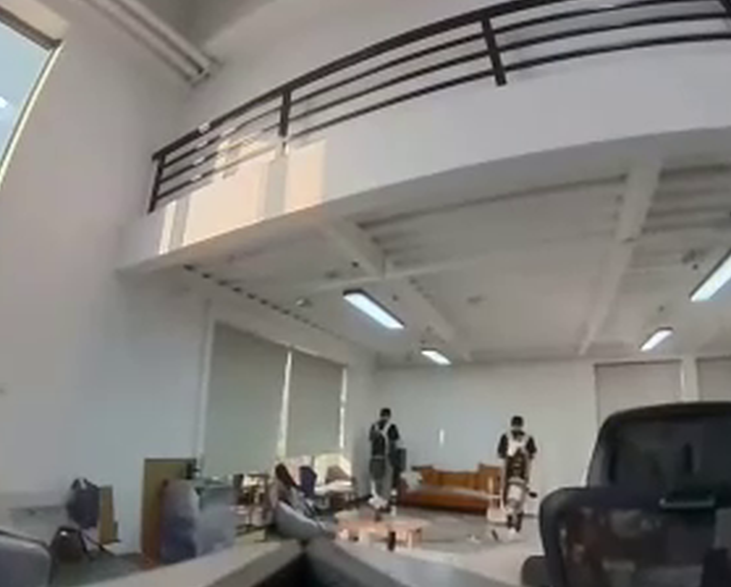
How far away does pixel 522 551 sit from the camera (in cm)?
380.7

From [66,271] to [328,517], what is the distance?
431.4 centimetres

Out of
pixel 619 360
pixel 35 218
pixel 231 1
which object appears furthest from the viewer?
pixel 619 360

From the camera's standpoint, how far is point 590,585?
0.601 metres

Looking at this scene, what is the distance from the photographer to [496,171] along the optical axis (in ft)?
6.542

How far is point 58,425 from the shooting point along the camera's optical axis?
237.0 centimetres

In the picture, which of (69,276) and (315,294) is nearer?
(69,276)

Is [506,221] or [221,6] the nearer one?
[506,221]

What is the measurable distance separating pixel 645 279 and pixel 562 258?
1.007 meters

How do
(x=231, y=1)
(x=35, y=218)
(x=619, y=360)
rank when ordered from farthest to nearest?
(x=619, y=360)
(x=231, y=1)
(x=35, y=218)

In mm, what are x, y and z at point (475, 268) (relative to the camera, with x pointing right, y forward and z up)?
(1016, 3645, 237)

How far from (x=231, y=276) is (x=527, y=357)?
14.117ft

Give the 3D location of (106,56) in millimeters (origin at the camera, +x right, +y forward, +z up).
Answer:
(-2441, 3128, 2420)

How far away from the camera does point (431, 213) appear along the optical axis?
286.1 cm

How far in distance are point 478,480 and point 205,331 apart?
14.835 ft

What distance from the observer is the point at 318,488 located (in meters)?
5.426

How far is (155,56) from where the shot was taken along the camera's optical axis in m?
3.551

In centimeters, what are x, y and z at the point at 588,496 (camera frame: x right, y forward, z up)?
(41.9, 62.9, -35.8)

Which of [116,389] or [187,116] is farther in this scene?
[187,116]

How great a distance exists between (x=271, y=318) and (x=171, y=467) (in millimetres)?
2284

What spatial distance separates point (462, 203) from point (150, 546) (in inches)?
154.87

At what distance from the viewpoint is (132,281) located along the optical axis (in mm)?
3228

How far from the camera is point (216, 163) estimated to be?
324.0 centimetres
